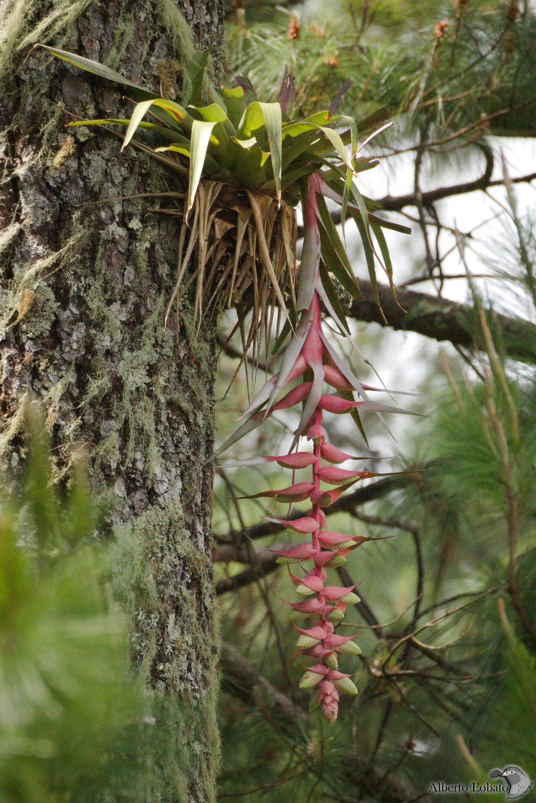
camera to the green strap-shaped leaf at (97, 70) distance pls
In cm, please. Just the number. 85.9
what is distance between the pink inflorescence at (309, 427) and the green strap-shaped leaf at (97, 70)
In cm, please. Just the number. 52.9
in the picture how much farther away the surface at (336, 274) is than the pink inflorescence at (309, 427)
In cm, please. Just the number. 16.1
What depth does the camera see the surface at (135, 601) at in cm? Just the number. 85.2
